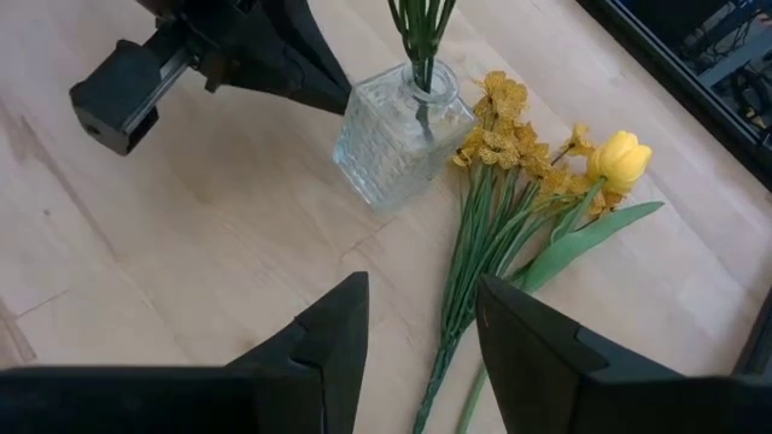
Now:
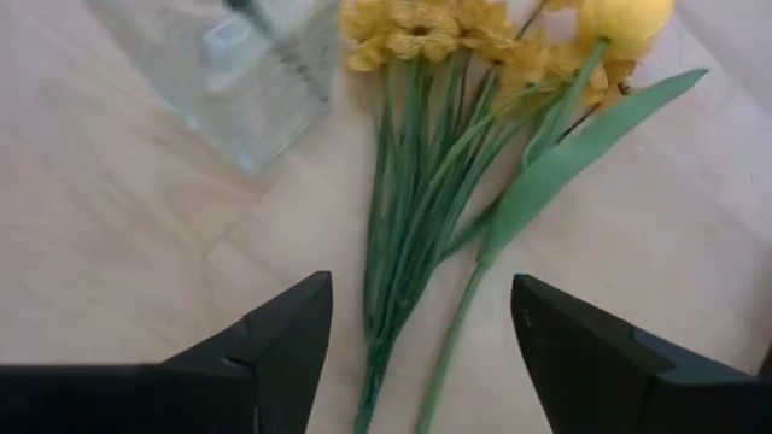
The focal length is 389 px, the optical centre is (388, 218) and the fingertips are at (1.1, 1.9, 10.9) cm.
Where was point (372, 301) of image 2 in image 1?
[447, 308]
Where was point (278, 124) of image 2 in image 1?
[402, 187]
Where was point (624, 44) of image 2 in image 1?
[614, 182]
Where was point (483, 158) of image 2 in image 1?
[523, 235]
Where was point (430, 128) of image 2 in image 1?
[492, 209]
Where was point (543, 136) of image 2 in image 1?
[563, 227]
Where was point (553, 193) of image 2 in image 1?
[568, 262]
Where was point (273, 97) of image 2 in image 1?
[412, 172]
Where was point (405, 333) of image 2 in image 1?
[468, 333]
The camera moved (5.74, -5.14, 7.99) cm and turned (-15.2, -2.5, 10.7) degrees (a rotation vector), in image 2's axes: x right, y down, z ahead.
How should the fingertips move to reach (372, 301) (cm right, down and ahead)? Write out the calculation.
Match in image 1: (447, 308)
Lens distortion: small
Without the rotation = (447, 308) rotated by (15.2, 2.5, -10.7) degrees = (469, 190)
Parallax in y = 190 - 301 = -111 px
Pixels from centre = 190 - 218 = -28 px
Depth = (focal length · move down - pixels from centre · move ahead) / parallax = (389 · (-5.14) - (-28) · 7.99) / (-111) = (-1999.46 - (-223.72)) / (-111) = -1775.74 / (-111) = 16.0 cm
Right of the camera = (x - centre x) · depth / focal length = (372 - 388) · 16.0 / 389 = -0.7 cm
Down from the camera = (y - centre y) · depth / focal length = (301 - 218) · 16.0 / 389 = 3.4 cm
From the fingertips = (right, down, depth) - fingertips = (-0.7, 3.4, 16.0) - (1.1, 1.9, 10.9) = (-1.8, 1.5, 5.1) cm
If I closed now, would that point be between the fingertips? no
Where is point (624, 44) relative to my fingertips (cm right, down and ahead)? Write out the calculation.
Match in image 1: (614, 182)
Lens distortion: small
Without the rotation = (614, 182) rotated by (15.2, 2.5, -10.7) degrees = (635, 21)
Parallax in y = 21 - 44 = -23 px
Pixels from centre = 21 - 218 = -197 px
Depth = (focal length · move down - pixels from centre · move ahead) / parallax = (389 · (-5.14) - (-197) · 7.99) / (-23) = (-1999.46 - (-1574.03)) / (-23) = -425.43 / (-23) = 18.5 cm
Right of the camera ≈ 11.4 cm
Down from the camera ≈ -8.4 cm
From the fingertips = (right, down, depth) - fingertips = (11.4, -8.4, 18.5) - (1.1, 1.9, 10.9) = (10.3, -10.3, 7.6) cm
If I closed now, would that point be between the fingertips? no
